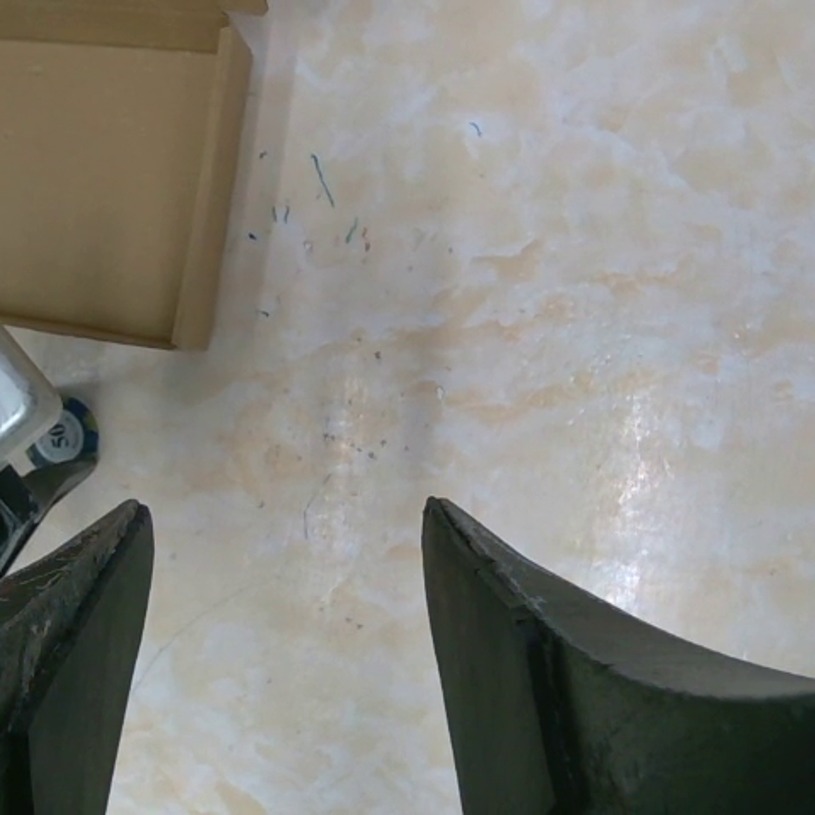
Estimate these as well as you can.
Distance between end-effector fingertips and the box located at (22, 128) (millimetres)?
roughly 282 mm
